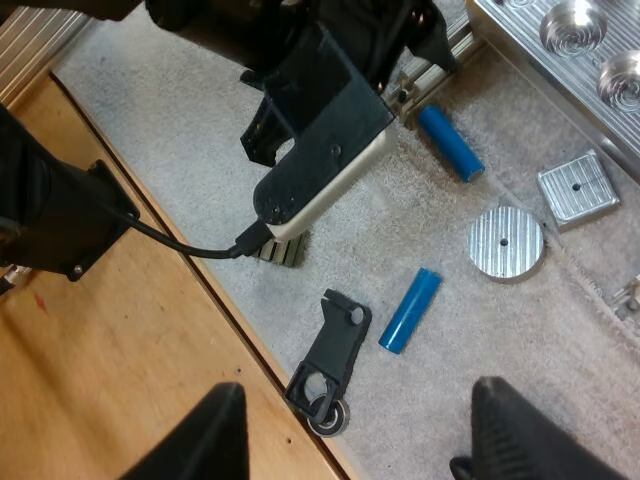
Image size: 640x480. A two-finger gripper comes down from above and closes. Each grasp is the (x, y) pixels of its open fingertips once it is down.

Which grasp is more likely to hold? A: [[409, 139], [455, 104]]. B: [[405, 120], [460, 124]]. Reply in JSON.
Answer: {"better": "A", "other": "slips"}

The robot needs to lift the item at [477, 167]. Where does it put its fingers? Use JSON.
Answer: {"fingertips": [[424, 162], [478, 127]]}

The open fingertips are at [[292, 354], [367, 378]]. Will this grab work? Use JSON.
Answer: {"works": true}

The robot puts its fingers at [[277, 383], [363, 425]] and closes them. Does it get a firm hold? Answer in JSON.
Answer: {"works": true}

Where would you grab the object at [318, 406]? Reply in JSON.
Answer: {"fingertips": [[295, 352], [366, 372]]}

